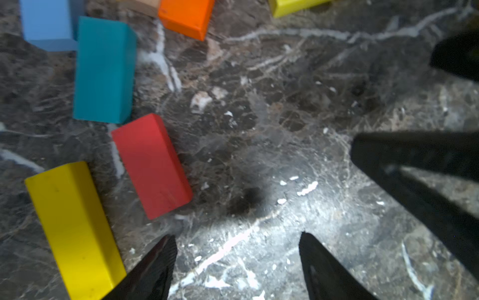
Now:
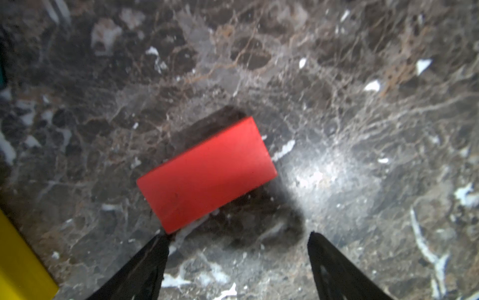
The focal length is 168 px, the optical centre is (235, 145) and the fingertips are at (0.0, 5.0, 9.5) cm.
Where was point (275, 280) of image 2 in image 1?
[296, 292]
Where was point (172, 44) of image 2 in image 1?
[242, 110]
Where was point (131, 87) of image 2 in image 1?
[211, 134]
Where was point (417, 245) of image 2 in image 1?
[408, 274]
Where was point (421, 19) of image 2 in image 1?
[404, 110]
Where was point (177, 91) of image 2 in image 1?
[241, 140]
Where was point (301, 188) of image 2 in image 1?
[320, 217]
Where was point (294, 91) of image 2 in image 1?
[319, 148]
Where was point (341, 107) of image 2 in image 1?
[351, 162]
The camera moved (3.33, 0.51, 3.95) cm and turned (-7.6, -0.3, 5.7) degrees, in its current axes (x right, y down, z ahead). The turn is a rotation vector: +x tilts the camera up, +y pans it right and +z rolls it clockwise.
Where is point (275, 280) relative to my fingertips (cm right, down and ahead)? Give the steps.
Same point in image 1: (296, 292)
Lens distortion: small
With the camera's turn undone = (296, 292) rotated by (7.6, 0.3, -5.7) degrees = (303, 251)
Parallax in y = 251 − 280 = -29 px
Pixels from centre = 251 − 145 = 106 px
Depth = (focal length × move down − pixels from centre × move ahead) ÷ parallax = (168 × 0.51 − 106 × 3.95) ÷ (-29) = (85.68 − 418.7) ÷ (-29) = -333.02 ÷ (-29) = 11.5 cm
Right of the camera ≈ 2.8 cm
Down from the camera ≈ 8.7 cm
Offset = (right, down, depth) − fingertips = (2.8, 8.7, 11.5) − (0.0, 5.0, 9.5) = (2.8, 3.7, 2.0) cm
Between the fingers? no
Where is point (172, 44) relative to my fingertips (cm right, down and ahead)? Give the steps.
Same point in image 1: (242, 110)
Lens distortion: small
With the camera's turn undone = (242, 110) rotated by (7.6, 0.3, -5.7) degrees = (238, 85)
Parallax in x = 238 − 172 = 66 px
Pixels from centre = 238 − 235 = 3 px
Depth = (focal length × move right − pixels from centre × move ahead) ÷ parallax = (168 × 3.33 − 3 × 3.95) ÷ 66 = (559.44 − 11.85) ÷ 66 = 547.59 ÷ 66 = 8.3 cm
Right of the camera ≈ -3.1 cm
Down from the camera ≈ -4.7 cm
Offset = (right, down, depth) − fingertips = (-3.1, -4.7, 8.3) − (0.0, 5.0, 9.5) = (-3.1, -9.7, -1.2) cm
Between the fingers? no
